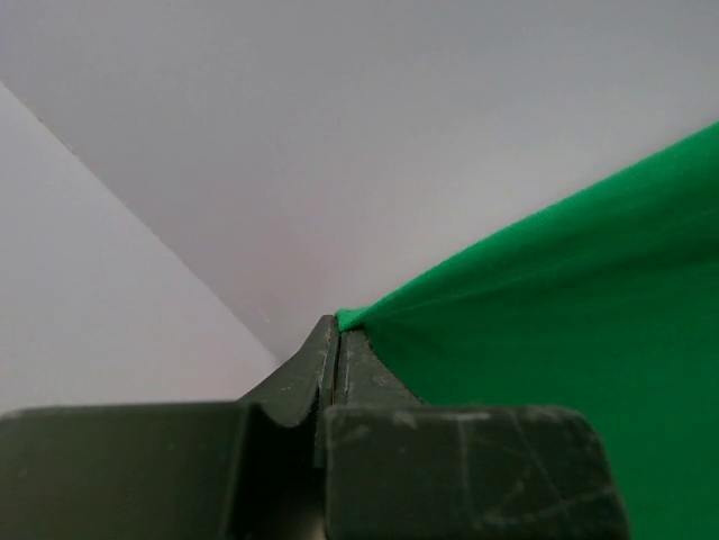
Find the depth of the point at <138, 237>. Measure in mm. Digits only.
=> 634
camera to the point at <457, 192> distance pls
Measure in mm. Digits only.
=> 760
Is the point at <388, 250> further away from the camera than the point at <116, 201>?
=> Yes.
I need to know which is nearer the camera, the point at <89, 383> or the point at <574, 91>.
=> point at <89, 383>
